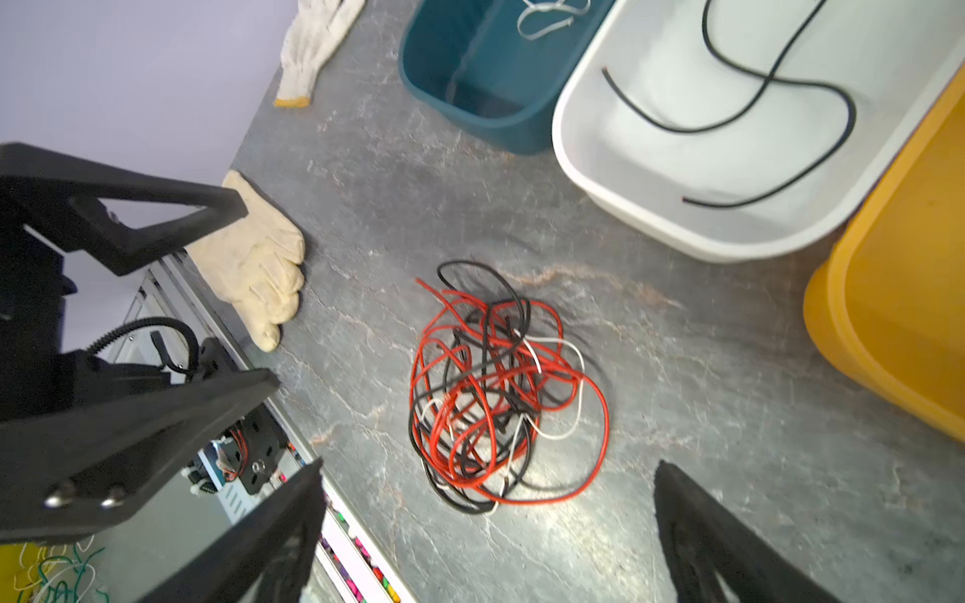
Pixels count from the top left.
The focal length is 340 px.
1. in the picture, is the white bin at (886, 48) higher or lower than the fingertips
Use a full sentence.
The white bin at (886, 48) is higher in the picture.
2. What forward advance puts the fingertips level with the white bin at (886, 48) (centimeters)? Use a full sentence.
Looking down the gripper's axis, the fingertips are behind the white bin at (886, 48) by 18.1 centimeters.
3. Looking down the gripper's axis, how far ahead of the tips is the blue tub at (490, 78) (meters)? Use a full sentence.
The fingertips would draw even with the blue tub at (490, 78) after a forward move of 0.315 meters.
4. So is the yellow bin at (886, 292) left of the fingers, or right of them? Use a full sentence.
The yellow bin at (886, 292) lies to the gripper's right.
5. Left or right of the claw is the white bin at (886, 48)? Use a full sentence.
The lateral correction needed for the white bin at (886, 48) is to the right.
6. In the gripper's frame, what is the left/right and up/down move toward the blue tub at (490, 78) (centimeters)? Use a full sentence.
To line the gripper up with the blue tub at (490, 78) in its own frame, it should move 0.7 centimeters right and 11.1 centimeters up.
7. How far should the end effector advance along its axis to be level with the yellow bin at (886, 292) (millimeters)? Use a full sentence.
The gripper's remaining advance to be level with the yellow bin at (886, 292) is 106 millimeters.
